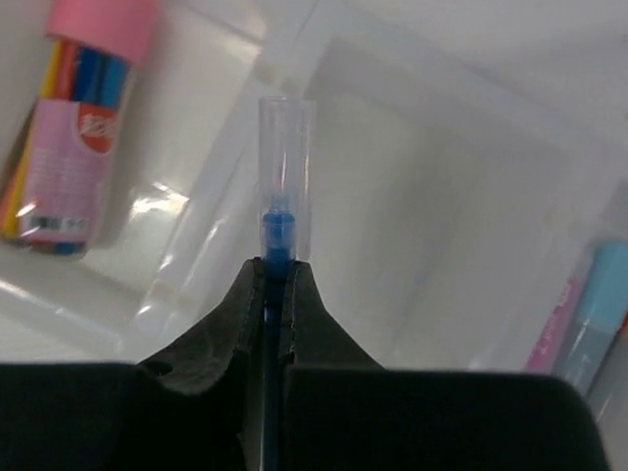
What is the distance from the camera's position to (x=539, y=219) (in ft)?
0.66

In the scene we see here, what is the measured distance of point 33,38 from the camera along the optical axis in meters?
0.22

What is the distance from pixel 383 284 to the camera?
0.28m

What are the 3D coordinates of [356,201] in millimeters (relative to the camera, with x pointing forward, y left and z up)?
(269, -22, 18)

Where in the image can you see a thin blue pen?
(281,232)

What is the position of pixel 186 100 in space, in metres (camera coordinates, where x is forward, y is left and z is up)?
(0.256, 0.065, 0.068)

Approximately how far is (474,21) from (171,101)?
162mm

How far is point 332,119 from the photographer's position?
0.862ft

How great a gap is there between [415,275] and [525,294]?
0.08 m

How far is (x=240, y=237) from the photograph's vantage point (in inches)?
7.64

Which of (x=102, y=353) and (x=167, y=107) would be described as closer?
(x=102, y=353)

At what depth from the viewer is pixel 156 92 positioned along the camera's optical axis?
0.837 ft

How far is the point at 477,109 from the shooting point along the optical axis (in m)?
0.20

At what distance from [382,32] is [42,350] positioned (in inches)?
8.99

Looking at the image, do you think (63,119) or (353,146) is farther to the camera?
(353,146)

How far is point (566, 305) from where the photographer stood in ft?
0.89

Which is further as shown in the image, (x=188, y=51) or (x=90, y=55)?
(x=188, y=51)

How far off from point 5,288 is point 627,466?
341 mm
